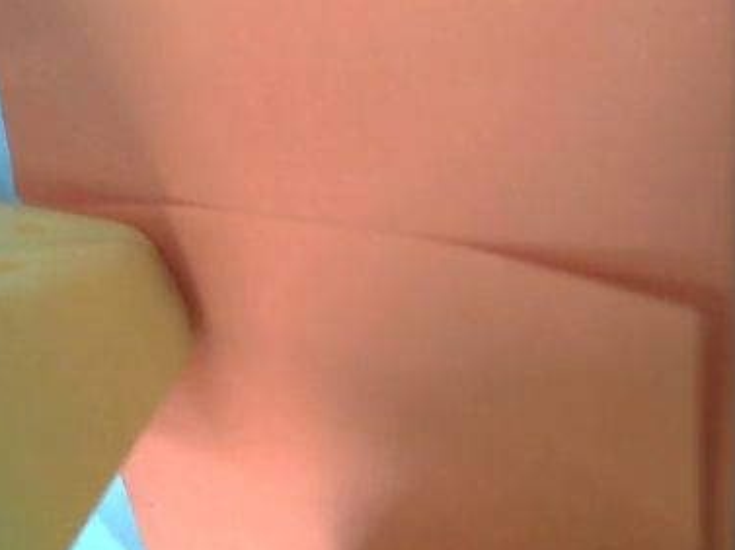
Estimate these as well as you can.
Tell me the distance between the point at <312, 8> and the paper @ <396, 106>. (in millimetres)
11 millimetres
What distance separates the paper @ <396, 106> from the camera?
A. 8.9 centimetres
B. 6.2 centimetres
B
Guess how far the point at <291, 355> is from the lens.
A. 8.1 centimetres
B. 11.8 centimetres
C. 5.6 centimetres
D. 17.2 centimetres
A
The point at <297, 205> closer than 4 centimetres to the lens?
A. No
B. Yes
A
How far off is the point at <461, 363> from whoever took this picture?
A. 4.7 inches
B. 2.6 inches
B
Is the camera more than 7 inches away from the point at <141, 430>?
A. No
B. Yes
A
